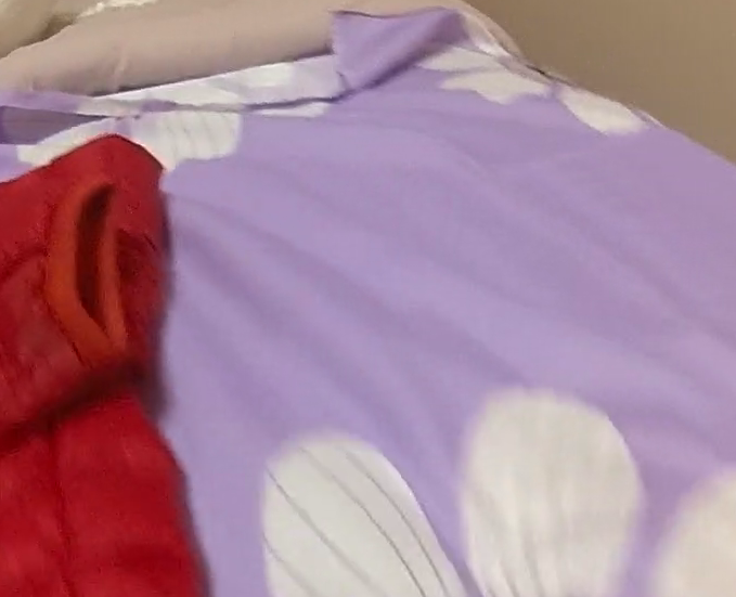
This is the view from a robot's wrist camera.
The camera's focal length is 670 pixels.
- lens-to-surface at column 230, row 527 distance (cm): 18.0
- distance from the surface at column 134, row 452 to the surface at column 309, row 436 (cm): 5.8
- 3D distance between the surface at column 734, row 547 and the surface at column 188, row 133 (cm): 36.8
